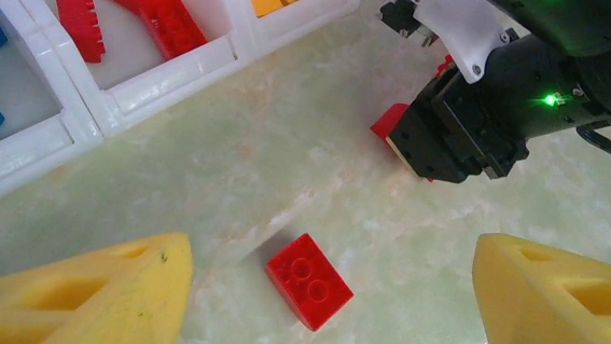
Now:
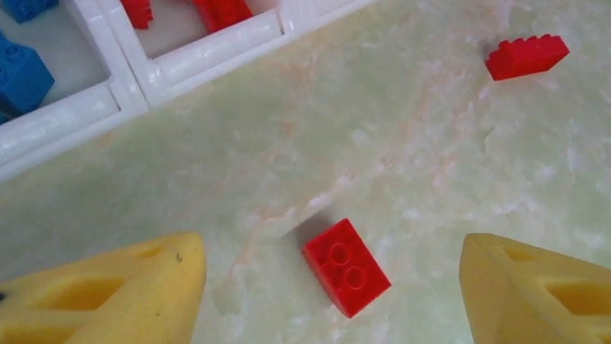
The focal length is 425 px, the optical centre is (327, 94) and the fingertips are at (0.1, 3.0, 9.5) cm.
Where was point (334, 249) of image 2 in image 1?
[296, 265]
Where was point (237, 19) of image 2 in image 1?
[192, 47]
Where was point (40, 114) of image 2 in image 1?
out of view
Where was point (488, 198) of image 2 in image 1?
[445, 204]
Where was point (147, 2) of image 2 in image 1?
[98, 36]
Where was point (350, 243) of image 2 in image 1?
[312, 257]
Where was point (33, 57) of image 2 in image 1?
out of view
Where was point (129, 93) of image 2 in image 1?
[83, 125]
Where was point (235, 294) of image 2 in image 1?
[199, 319]
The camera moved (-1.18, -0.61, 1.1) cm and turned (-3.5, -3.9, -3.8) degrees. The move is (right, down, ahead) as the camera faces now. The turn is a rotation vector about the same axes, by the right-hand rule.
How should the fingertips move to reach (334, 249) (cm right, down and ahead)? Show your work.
Same point in image 1: (296, 265)
Lens distortion: small
With the camera's turn undone = (296, 265) rotated by (3.5, 3.9, 3.8) degrees = (315, 234)
Parallax in x = 315 - 334 = -19 px
Pixels from centre = 315 - 327 = -12 px
Depth = (focal length · move right - pixels from centre · move ahead) / parallax = (425 · (-1.18) - (-12) · 1.1) / (-19) = (-501.5 - (-13.2)) / (-19) = -488.3 / (-19) = 25.7 cm
Right of the camera = (x - centre x) · depth / focal length = (334 - 327) · 25.7 / 425 = 0.4 cm
Down from the camera = (y - centre y) · depth / focal length = (249 - 94) · 25.7 / 425 = 9.4 cm
Offset = (right, down, depth) - fingertips = (0.4, 9.4, 25.7) - (0.1, 3.0, 9.5) = (0.3, 6.4, 16.2) cm
Would the fingertips close on that exact spot? no
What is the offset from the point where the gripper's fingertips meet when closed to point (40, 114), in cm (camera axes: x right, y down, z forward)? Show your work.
Same point in image 1: out of view, so can't triangulate
Depth ≈ 23.5 cm
Right of the camera ≈ -16.1 cm
Down from the camera ≈ 1.1 cm
Offset = (right, down, depth) - fingertips = (-16.1, 1.1, 23.5) - (0.1, 3.0, 9.5) = (-16.2, -1.9, 14.0) cm
Would the fingertips close on that exact spot? no
